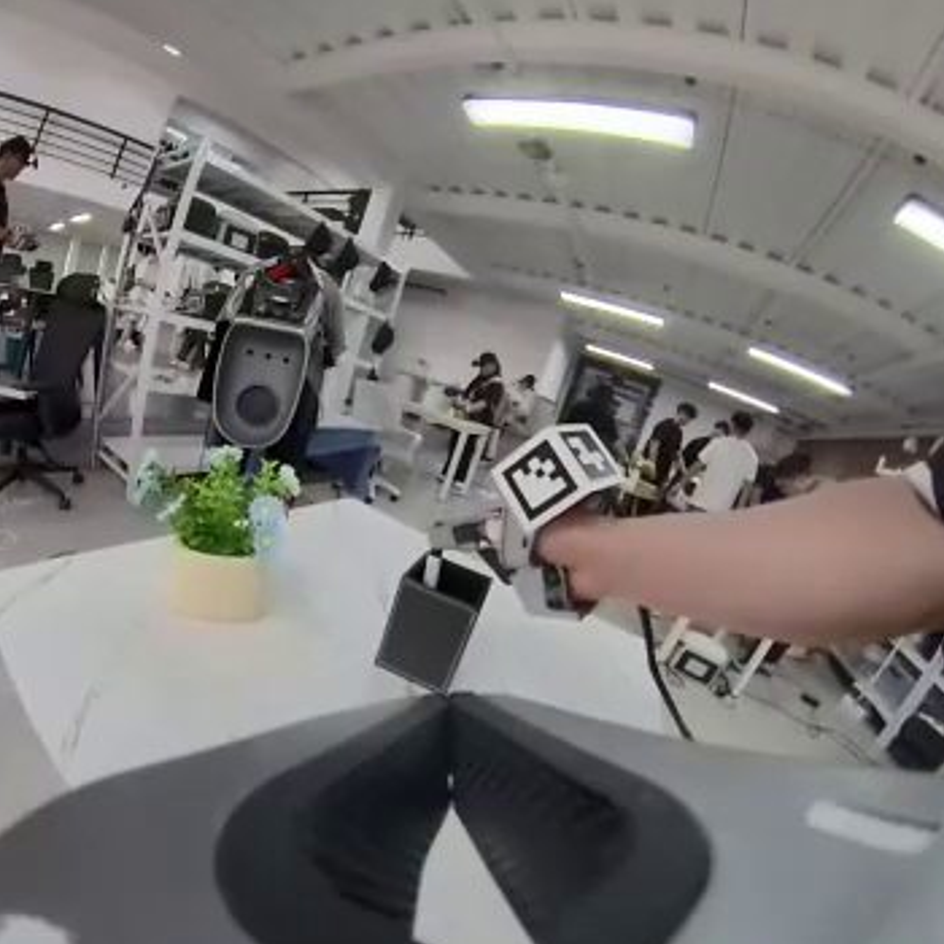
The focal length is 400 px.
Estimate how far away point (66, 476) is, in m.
1.861
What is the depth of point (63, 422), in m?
1.525
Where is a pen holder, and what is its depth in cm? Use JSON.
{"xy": [435, 621], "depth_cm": 40.4}
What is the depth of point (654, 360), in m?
4.561
